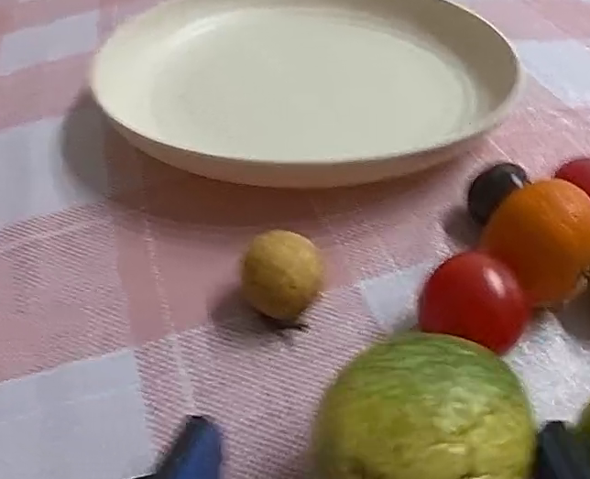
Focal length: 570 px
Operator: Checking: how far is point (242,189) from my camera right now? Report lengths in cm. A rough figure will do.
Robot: The camera is 25 centimeters from point (242,189).
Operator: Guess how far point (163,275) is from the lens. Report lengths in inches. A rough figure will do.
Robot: I'd say 8 inches.
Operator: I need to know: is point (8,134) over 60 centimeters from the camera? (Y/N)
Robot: N.
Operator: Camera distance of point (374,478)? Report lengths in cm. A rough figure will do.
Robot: 11 centimeters or so.
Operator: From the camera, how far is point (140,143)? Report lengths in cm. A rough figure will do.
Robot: It's roughly 23 centimeters from the lens.
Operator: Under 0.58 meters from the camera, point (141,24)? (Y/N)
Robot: Y.
